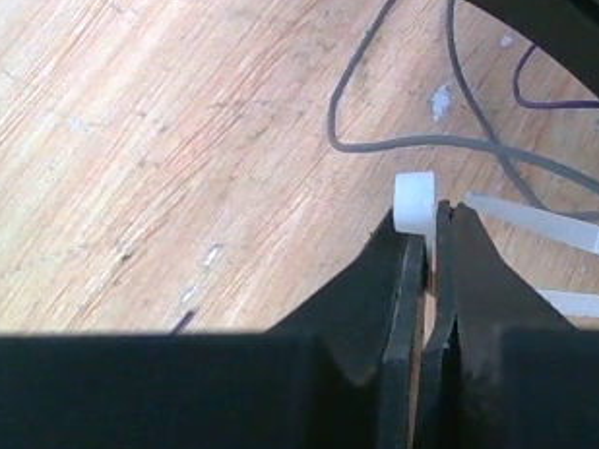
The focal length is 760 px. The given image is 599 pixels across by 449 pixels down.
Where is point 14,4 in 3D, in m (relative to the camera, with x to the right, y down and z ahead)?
(-0.158, -0.125, 0.444)

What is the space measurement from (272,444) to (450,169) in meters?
0.241

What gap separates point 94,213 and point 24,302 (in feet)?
0.148

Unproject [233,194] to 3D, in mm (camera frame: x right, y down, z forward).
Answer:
(-25, -13, 312)

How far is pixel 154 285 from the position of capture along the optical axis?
0.312m

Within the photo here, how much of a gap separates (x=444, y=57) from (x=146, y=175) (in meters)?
0.138

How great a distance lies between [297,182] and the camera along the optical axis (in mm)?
298

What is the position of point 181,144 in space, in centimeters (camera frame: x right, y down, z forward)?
(-5.0, -3.5, 33.7)

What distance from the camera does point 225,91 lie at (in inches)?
13.28

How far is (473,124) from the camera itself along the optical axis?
27.0cm

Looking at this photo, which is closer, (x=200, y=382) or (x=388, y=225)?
(x=200, y=382)

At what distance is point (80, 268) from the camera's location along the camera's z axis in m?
0.335

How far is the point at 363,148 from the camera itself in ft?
0.947

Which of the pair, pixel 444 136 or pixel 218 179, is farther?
pixel 218 179

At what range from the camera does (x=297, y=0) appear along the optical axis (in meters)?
0.339

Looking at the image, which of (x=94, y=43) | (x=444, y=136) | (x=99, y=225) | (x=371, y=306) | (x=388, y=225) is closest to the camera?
(x=371, y=306)

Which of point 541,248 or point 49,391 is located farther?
point 541,248

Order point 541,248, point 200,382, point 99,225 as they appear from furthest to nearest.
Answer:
point 99,225 → point 541,248 → point 200,382

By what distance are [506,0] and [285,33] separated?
0.222 m

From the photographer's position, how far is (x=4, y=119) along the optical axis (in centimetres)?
40.3

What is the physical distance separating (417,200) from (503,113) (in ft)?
0.481

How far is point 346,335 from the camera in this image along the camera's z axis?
8.3cm

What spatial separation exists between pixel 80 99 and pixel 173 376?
365 millimetres
